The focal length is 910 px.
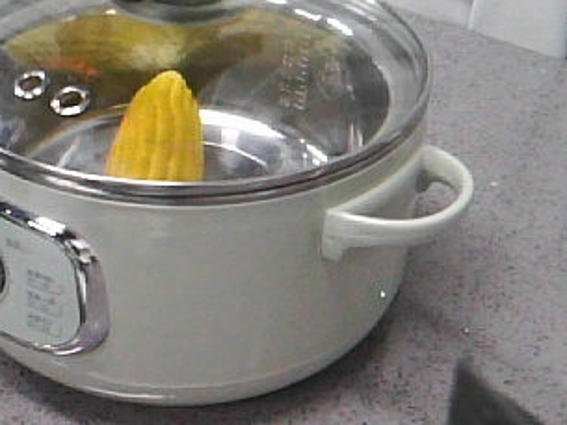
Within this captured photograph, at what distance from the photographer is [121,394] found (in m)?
0.403

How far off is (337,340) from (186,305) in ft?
0.284

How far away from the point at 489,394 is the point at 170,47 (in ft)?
1.433

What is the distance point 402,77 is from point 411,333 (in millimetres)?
141

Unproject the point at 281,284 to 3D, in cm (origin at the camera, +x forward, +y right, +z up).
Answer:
(37.9, -0.1, -3.0)

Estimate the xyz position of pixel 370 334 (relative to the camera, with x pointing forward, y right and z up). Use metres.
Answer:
(0.490, 0.045, -0.064)

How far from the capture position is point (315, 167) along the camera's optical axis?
14.21 inches

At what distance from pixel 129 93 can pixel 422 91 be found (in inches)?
7.06

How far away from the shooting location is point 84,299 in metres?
0.361

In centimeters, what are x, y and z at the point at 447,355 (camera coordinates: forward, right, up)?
(48.4, 8.3, -7.3)

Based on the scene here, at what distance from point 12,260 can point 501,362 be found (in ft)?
0.841

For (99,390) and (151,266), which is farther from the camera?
(99,390)

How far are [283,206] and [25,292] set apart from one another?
4.44 inches

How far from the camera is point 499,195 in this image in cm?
60.4

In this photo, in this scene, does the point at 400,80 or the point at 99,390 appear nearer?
the point at 99,390

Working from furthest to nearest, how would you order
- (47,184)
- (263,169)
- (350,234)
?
(263,169), (350,234), (47,184)

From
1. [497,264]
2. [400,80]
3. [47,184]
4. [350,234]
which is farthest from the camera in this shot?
[497,264]

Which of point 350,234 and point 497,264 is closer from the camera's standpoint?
point 350,234

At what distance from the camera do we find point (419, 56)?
17.35 inches

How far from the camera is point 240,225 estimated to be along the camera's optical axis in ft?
1.158

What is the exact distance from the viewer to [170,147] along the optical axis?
45.1 centimetres

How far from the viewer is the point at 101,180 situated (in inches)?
13.40

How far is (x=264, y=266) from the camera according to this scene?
369 mm
